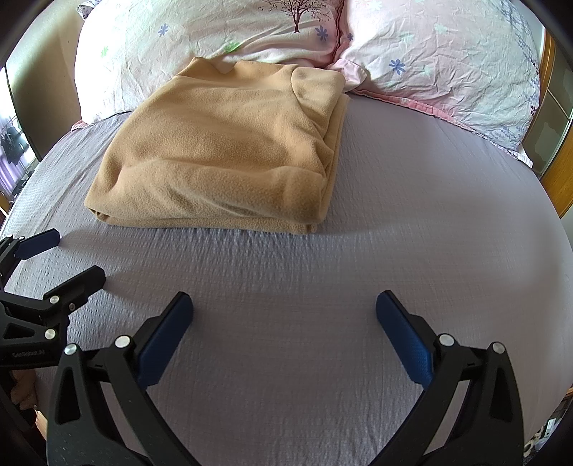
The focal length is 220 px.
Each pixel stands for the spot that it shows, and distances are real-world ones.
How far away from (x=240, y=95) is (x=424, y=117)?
293mm

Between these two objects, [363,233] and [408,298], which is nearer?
[408,298]

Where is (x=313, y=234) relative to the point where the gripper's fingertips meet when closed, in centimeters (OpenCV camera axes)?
(1.8, -3.7, 1.6)

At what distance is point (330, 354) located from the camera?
0.103m

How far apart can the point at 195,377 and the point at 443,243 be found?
0.635ft

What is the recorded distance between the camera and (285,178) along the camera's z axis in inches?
3.93

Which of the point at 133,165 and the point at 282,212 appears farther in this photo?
the point at 133,165

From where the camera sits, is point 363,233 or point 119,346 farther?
point 363,233

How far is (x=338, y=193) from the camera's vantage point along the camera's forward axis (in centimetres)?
16.6

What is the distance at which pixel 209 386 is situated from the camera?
0.092 meters

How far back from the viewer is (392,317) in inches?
3.67

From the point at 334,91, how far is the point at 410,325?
0.644 feet

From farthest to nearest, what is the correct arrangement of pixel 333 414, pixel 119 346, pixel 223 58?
1. pixel 223 58
2. pixel 333 414
3. pixel 119 346

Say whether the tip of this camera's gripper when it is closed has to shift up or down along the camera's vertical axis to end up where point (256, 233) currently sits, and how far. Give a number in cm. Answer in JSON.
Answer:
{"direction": "up", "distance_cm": 3.7}

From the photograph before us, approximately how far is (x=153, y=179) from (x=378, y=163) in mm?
189

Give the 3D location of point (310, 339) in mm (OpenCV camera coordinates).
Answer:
(14, 56, 108)

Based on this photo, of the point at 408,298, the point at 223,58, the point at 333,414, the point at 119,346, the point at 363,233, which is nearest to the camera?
the point at 119,346

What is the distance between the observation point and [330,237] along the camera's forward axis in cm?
14.4

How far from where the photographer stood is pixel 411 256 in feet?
0.444

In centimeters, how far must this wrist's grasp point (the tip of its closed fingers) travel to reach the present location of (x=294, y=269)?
1.6

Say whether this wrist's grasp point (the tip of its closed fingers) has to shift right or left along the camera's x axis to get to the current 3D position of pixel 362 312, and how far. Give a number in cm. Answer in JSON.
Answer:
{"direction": "right", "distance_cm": 4.4}

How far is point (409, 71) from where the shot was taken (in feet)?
0.717

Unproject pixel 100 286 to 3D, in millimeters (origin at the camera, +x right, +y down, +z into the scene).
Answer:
(-132, 37, 114)

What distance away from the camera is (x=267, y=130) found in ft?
0.481

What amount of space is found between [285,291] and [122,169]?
6.10 inches

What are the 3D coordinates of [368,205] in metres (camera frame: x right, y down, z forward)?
(0.065, -0.022, 0.160)

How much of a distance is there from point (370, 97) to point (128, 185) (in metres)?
0.350
